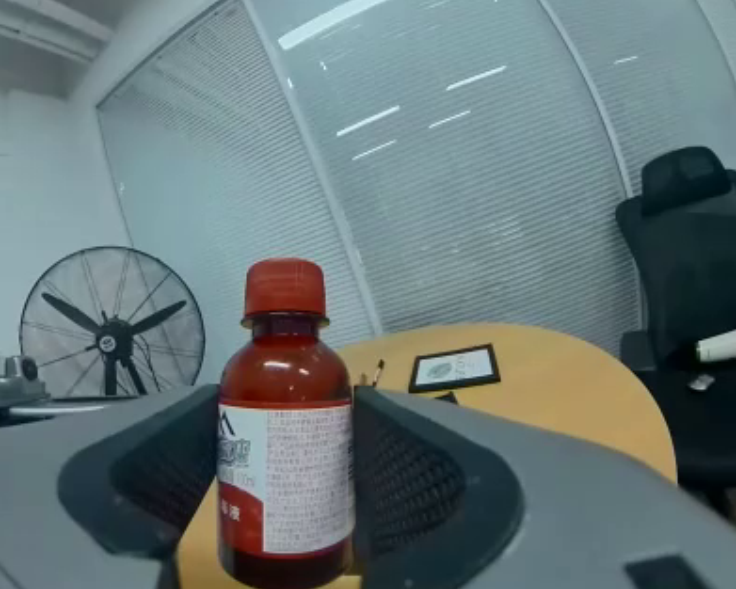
### quick q: the bottle seen at (285, 426) under 0.04 m from the cam?
nope

### Check which of point (377, 428) and point (63, 108) is farther from the camera.
point (63, 108)

### What's the camera's distance to point (253, 324) in metres? Just the number.
0.105

